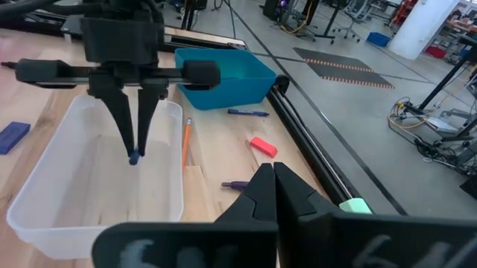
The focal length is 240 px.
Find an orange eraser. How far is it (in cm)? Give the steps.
Position in the image: (258, 144)
Edges: (251, 140), (276, 153)
Size in pixels = √((276 − 251)² + (153 − 140)²) = 28 px
Real size ≈ 4.8 cm
Distance from the camera = focal length × real size ÷ size in pixels = 240 × 4.8 ÷ 28 = 41.1 cm
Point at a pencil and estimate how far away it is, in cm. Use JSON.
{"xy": [189, 120], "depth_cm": 41.8}
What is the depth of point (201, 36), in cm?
71.3
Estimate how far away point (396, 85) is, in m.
3.803
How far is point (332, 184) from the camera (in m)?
0.373
